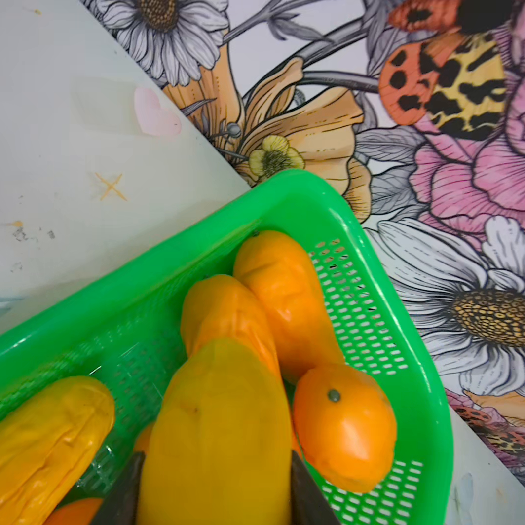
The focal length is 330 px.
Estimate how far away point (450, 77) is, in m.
0.23
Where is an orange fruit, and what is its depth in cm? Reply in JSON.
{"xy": [344, 418], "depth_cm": 19.8}
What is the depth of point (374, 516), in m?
0.25
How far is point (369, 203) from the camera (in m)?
0.32
